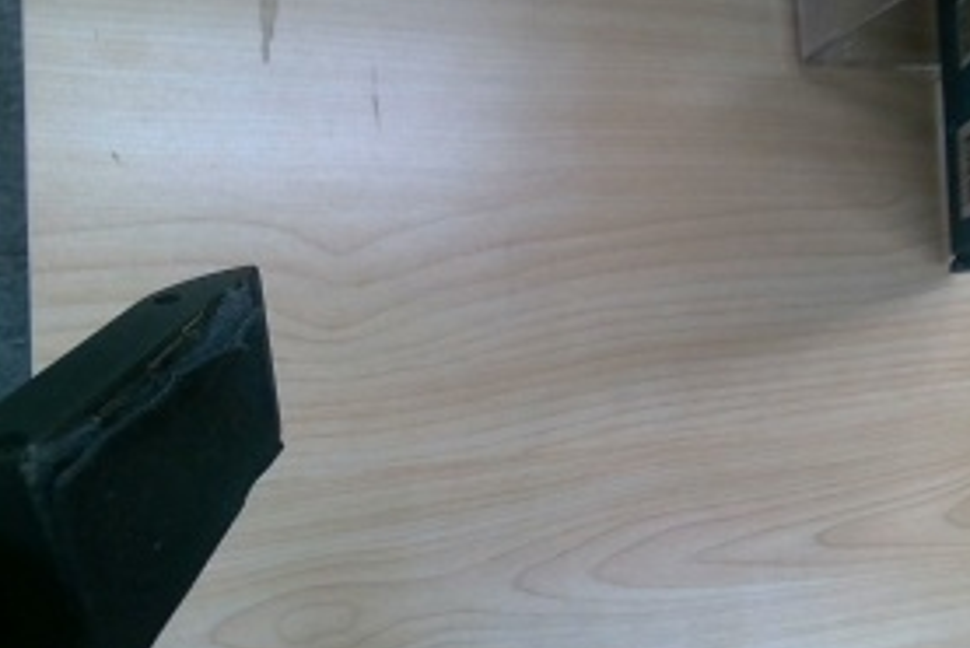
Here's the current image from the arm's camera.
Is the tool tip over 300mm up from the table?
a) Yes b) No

b

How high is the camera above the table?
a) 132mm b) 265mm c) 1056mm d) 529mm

b

